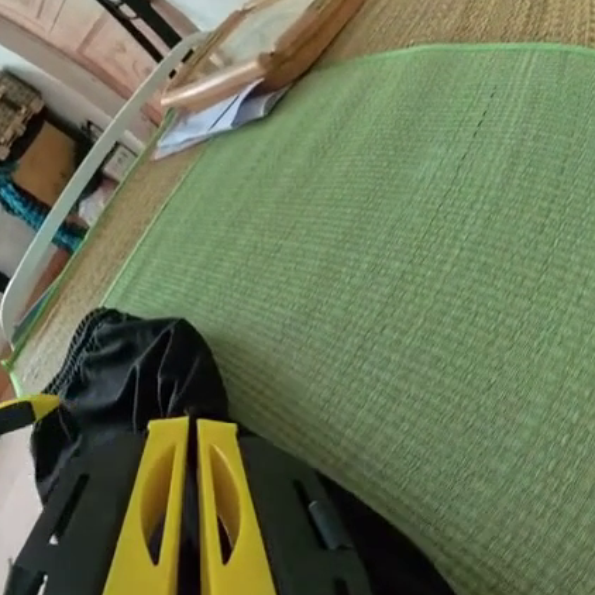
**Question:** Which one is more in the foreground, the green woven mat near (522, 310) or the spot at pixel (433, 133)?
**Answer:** The green woven mat near (522, 310).

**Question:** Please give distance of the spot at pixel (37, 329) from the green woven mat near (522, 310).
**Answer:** 851 millimetres.

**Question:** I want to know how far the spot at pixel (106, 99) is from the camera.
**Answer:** 1788 millimetres.

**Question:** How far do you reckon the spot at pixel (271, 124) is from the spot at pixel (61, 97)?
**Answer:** 1852 millimetres.

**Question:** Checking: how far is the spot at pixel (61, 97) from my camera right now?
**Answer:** 1801 millimetres.

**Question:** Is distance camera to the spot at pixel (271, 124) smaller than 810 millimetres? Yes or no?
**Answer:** Yes.

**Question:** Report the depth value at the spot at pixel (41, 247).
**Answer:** 791 millimetres.

